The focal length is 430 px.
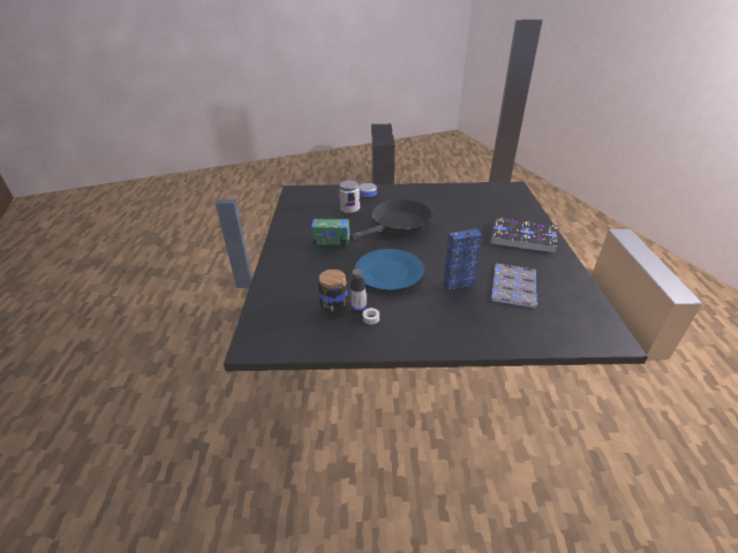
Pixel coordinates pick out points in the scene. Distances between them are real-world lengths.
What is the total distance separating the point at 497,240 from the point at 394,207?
447 mm

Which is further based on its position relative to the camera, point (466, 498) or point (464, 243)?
point (466, 498)

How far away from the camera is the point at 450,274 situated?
4.422 feet

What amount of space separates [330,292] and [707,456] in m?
1.896

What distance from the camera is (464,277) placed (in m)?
1.370

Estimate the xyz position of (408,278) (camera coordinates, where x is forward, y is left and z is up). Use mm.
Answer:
(1426, -131, -6)

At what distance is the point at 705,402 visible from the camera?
2.140 meters

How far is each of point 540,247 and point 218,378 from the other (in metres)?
1.726

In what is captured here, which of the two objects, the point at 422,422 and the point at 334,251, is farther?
the point at 422,422

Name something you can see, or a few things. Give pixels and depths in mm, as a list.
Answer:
- pan (398,218): 1753 mm
- jar (349,196): 1749 mm
- bottle (358,292): 1249 mm
- plate (390,269): 1474 mm

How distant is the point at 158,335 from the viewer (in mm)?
2559

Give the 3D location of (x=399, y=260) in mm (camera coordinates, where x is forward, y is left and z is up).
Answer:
(1510, -107, 54)

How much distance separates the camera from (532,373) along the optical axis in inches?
90.46

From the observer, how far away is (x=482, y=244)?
159.6 centimetres

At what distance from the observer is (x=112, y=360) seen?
241.1 centimetres

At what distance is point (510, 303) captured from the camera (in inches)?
52.27

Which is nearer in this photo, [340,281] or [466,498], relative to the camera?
[340,281]

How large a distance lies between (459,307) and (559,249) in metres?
0.519
